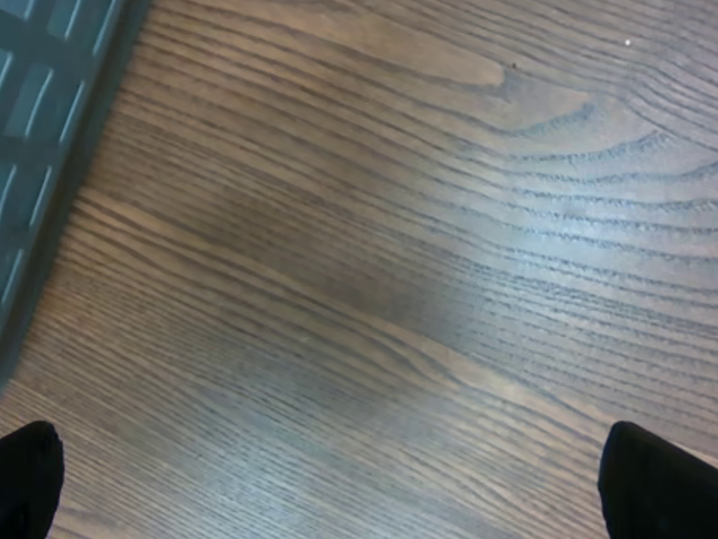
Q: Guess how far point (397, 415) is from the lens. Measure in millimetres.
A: 248 millimetres
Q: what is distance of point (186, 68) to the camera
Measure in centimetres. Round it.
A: 24 centimetres
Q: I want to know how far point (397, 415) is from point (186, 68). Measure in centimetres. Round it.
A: 19 centimetres
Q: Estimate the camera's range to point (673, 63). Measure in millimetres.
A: 223 millimetres
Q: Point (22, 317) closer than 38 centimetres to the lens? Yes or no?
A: yes
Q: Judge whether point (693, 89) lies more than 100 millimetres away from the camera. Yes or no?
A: yes
